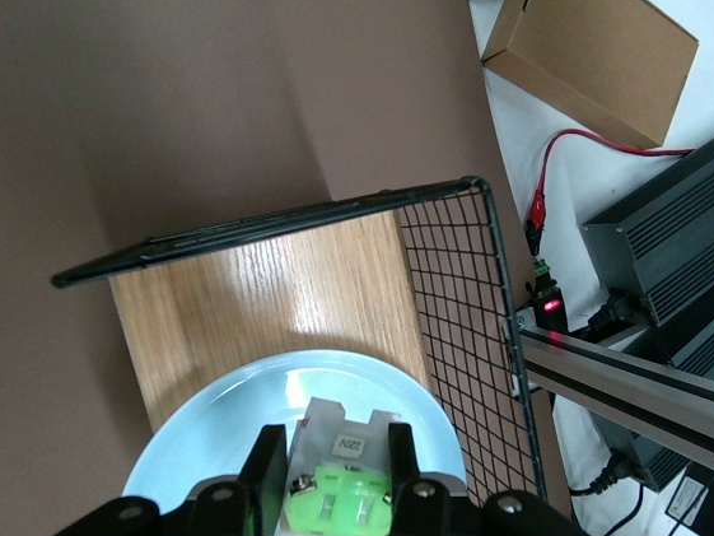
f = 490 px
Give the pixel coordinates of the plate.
column 231, row 420
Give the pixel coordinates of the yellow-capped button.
No yellow-capped button visible.
